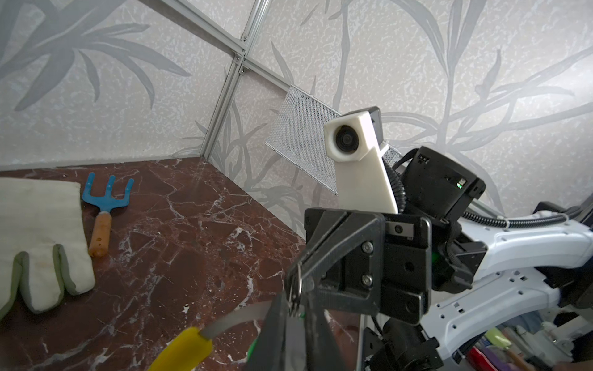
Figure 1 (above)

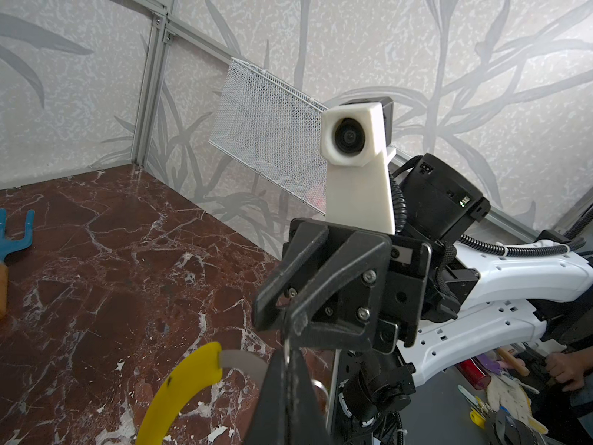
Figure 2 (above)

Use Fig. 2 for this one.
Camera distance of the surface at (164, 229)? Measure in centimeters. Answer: 57 cm.
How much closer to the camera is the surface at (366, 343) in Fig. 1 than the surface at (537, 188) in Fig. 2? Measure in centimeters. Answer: 9 cm.
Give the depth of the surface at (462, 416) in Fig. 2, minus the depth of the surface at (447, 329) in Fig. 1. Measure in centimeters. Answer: 24 cm.
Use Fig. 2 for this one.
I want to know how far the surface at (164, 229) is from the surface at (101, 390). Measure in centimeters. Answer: 33 cm.
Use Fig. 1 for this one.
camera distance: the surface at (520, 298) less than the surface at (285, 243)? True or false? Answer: True.
